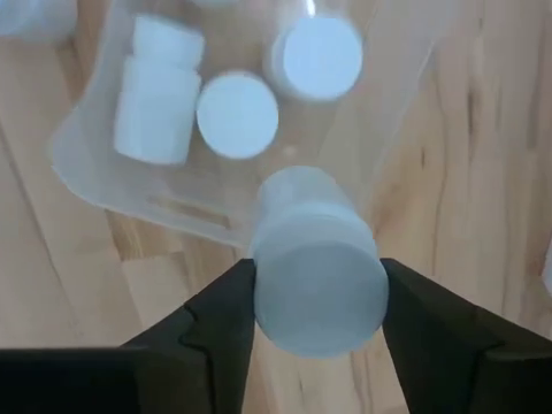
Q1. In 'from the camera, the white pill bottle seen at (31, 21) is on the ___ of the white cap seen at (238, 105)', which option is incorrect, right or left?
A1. right

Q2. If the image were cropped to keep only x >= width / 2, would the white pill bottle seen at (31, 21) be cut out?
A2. yes

